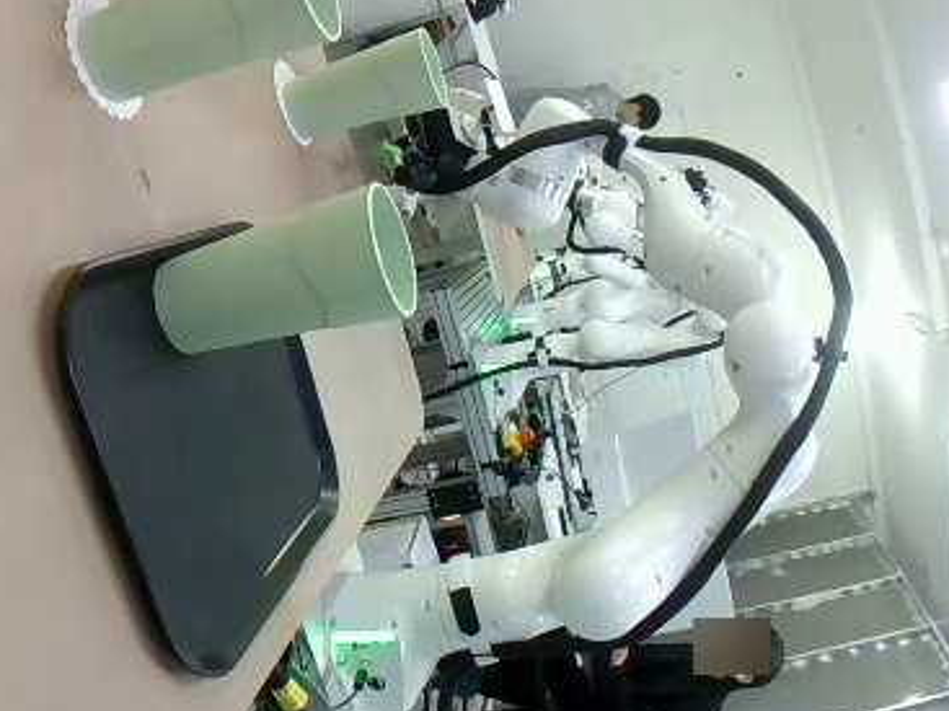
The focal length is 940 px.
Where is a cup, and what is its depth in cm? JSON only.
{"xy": [332, 265], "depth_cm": 54.9}
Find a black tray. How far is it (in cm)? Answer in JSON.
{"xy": [210, 458], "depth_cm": 63.2}
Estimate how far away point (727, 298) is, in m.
1.021
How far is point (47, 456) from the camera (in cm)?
46.6
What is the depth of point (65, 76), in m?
0.537
